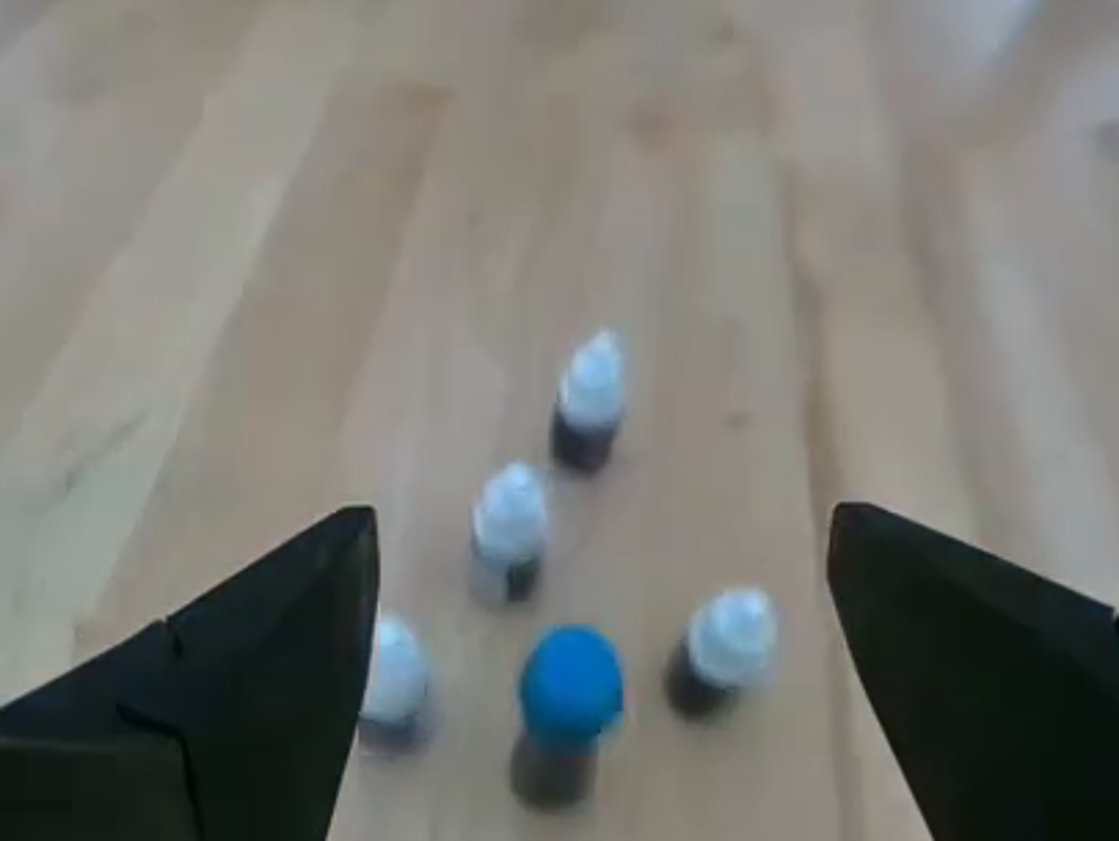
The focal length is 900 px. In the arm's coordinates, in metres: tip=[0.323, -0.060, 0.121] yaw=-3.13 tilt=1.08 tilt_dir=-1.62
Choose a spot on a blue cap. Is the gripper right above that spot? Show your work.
Blue cap: at (571, 685)
Going straight down, the gripper lands at: (533, 750)
Offset right in the image: about 0.006 m
Offset up in the image: about 0.009 m
Image right, in the arm's axes = (cos(yaw), sin(yaw)) = (cos(-3.13), sin(-3.13)) = (-1.000, -0.012)
Image up, in the arm's axes = (-sin(yaw), cos(yaw)) = (0.012, -1.000)
Move = offset right * image right + offset up * image up = 0.006 * (-1.000, -0.012) + 0.009 * (0.012, -1.000) = (-0.006, -0.009) m
Goal = tip + move = (0.323, -0.060) + (-0.006, -0.009) = (0.317, -0.069) m
Distance to move = sqrt((-0.006)^2 + (-0.009)^2) = 0.011 m
Lined up (within 0.02 m)? 0.011 < 0.02, so yes
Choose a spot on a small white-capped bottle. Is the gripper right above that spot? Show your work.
Small white-capped bottle: at (508, 519)
Going straight down, the gripper lands at: (533, 750)
Offset right in the image: about -0.003 m
Offset up in the image: about 0.058 m
Image right, in the arm's axes = (cos(yaw), sin(yaw)) = (cos(-3.13), sin(-3.13)) = (-1.000, -0.012)
Image up, in the arm's axes = (-sin(yaw), cos(yaw)) = (0.012, -1.000)
Move = offset right * image right + offset up * image up = -0.003 * (-1.000, -0.012) + 0.058 * (0.012, -1.000) = (0.004, -0.058) m
Goal = tip + move = (0.323, -0.060) + (0.004, -0.058) = (0.327, -0.118) m
Distance to move = sqrt(0.004^2 + (-0.058)^2) = 0.058 m
Lined up (within 0.02 m)? 0.058 >= 0.02, so no
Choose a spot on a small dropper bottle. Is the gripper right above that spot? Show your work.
Small dropper bottle: at (717, 668)
Going straight down, the gripper lands at: (533, 750)
Offset right in the image: about 0.044 m
Offset up in the image: about 0.025 m
Image right, in the arm's axes = (cos(yaw), sin(yaw)) = (cos(-3.13), sin(-3.13)) = (-1.000, -0.012)
Image up, in the arm's axes = (-sin(yaw), cos(yaw)) = (0.012, -1.000)
Move = offset right * image right + offset up * image up = 0.044 * (-1.000, -0.012) + 0.025 * (0.012, -1.000) = (-0.044, -0.026) m
Goal = tip + move = (0.323, -0.060) + (-0.044, -0.026) = (0.279, -0.086) m
Distance to move = sqrt((-0.044)^2 + (-0.026)^2) = 0.051 m
Lined up (within 0.02 m)? 0.051 >= 0.02, so no
